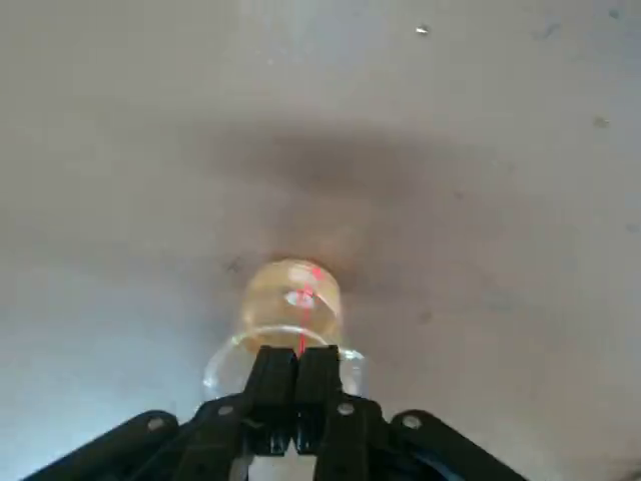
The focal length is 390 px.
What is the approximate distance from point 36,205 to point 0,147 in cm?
4.1

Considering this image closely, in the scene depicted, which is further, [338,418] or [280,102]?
[280,102]

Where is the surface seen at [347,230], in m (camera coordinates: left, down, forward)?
(-0.016, -0.009, 0.269)

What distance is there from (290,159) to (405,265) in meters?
0.109

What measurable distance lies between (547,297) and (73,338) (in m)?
0.370

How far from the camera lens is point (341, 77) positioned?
0.231 meters

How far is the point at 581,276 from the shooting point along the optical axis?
279mm

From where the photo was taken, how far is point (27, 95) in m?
0.238

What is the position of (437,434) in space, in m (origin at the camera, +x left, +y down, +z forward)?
(-0.028, 0.046, 0.093)

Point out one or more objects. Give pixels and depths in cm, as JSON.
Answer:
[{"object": "cup", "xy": [292, 298], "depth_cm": 23.2}]

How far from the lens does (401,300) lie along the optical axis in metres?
0.289

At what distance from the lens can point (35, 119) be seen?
244 millimetres

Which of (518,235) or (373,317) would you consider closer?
(518,235)

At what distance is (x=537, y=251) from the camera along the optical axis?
0.272m

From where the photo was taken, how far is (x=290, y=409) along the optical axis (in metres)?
0.109

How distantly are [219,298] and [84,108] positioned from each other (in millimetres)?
153

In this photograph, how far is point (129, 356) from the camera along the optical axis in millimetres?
315

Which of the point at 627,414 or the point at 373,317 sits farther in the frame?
the point at 627,414
